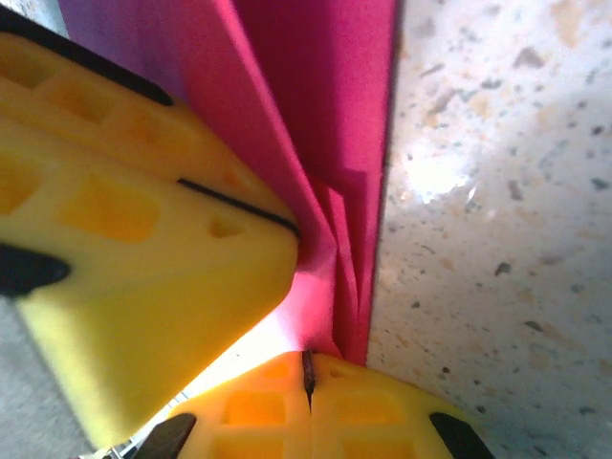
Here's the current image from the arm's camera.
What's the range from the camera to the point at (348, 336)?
Roughly 0.077 m
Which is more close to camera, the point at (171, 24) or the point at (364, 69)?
The point at (364, 69)
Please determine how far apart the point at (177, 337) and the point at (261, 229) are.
Roughly 0.020 m
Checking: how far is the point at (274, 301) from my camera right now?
Roughly 0.067 m
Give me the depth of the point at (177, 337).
Roughly 0.049 m
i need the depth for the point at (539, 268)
Roughly 0.046 m
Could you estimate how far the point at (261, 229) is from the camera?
Roughly 0.058 m
